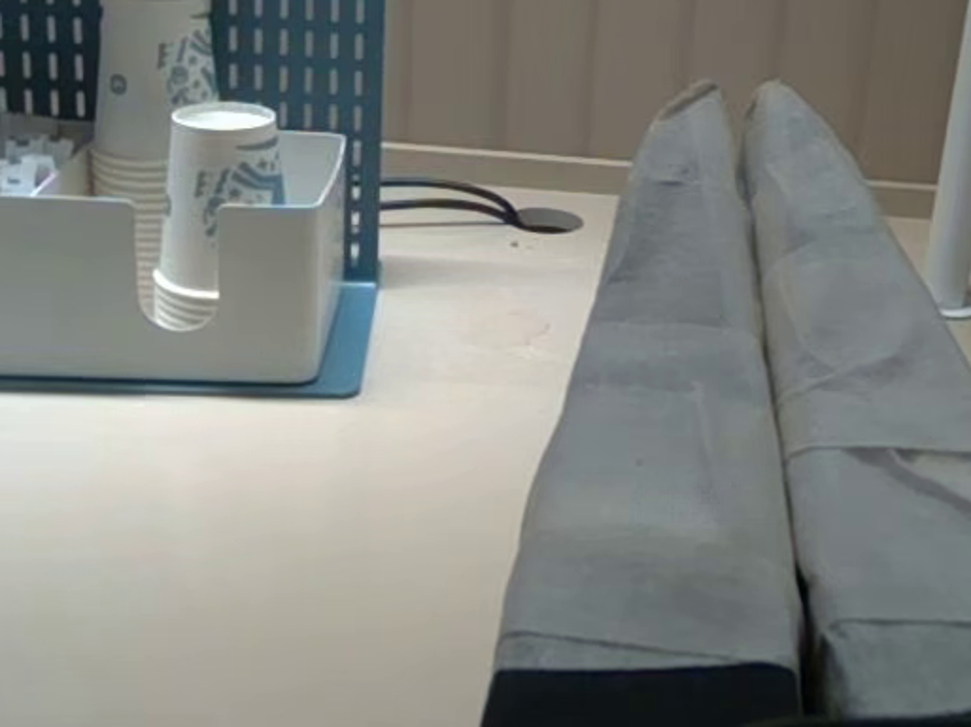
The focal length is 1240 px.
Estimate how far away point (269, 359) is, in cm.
64.3
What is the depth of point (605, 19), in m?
1.001
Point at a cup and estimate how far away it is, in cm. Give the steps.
Position in the image: (221, 148)
Edge pixels: (169, 193), (280, 202)
Size in pixels = sqrt((280 - 169)^2 + (202 - 193)^2) = 111 px
Actual size ≈ 5.4 cm
Distance from the camera = focal length * actual size / size in pixels = 1240 * 5.4 / 111 = 60.3 cm
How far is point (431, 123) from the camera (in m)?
1.023
